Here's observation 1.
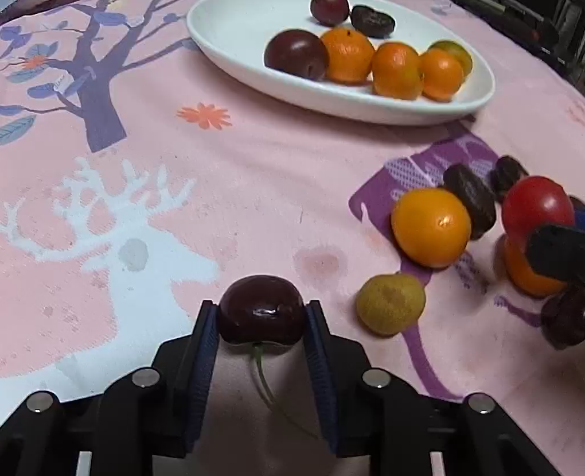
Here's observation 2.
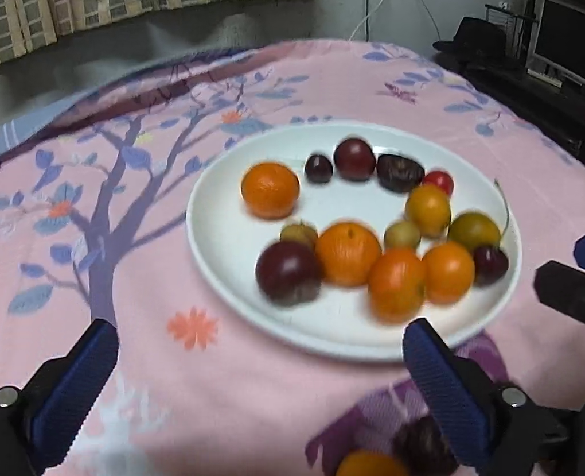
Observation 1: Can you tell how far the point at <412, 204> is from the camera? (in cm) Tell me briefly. Roughly 14.8 cm from the viewpoint.
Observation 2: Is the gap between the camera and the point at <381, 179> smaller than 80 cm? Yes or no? yes
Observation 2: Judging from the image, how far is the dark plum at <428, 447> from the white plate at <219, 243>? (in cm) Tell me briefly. Roughly 19.0 cm in a straight line.
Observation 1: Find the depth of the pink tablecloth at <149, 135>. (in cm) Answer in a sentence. Its depth is about 18.2 cm.
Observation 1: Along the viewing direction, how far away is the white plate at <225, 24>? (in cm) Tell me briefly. About 26.2 cm.
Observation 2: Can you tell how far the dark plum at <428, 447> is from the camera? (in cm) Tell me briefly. Estimated at 14.0 cm.
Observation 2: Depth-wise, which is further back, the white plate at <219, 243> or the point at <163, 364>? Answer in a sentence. The white plate at <219, 243> is further.
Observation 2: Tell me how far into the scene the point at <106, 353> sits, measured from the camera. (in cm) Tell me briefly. Approximately 9.6 cm.
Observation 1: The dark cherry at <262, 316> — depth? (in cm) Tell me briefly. 10.9 cm, roughly.
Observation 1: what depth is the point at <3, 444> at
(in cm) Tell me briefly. 4.5 cm.
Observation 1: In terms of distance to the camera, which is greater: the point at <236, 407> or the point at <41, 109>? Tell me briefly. Looks like the point at <41, 109>.
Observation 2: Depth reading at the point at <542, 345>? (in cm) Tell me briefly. Somewhere near 19.7 cm.
